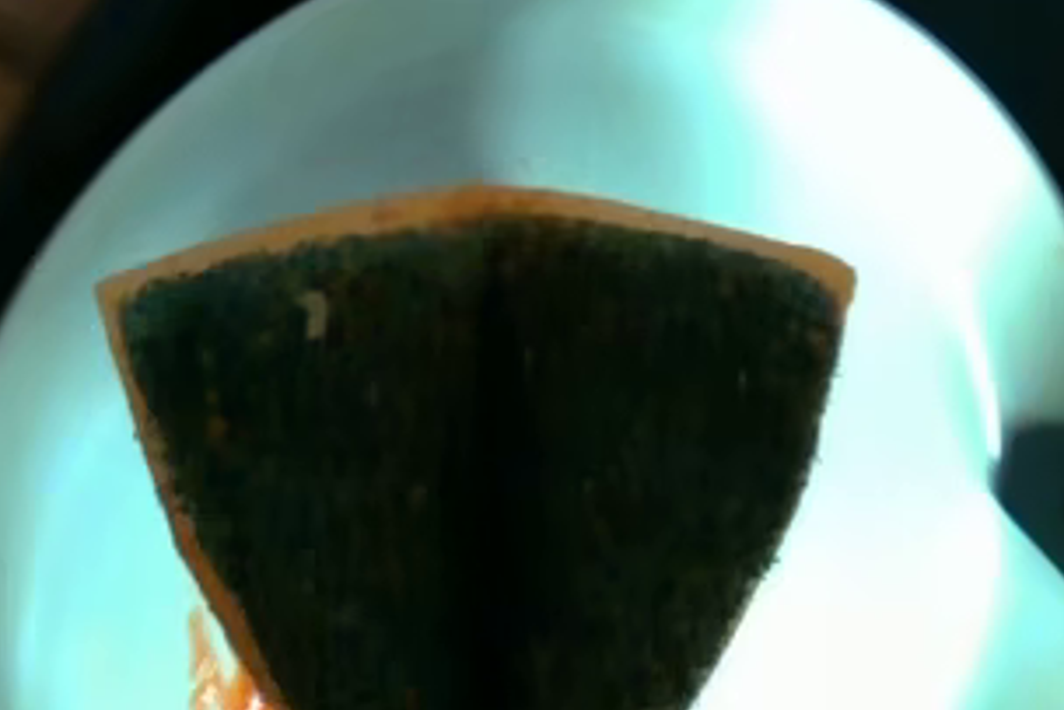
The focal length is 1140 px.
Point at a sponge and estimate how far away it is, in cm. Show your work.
Pixel: (477, 386)
Endpoints: (228, 633), (813, 439)
Apparent size = √((813 − 228)² + (633 − 439)²) = 616 px
Physical size ≈ 4.2 cm
Distance = focal length × physical size ÷ apparent size = 1140 × 4.2 ÷ 616 = 7.8 cm
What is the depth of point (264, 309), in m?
0.076
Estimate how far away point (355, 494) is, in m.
0.075
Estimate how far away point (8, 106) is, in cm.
14.4
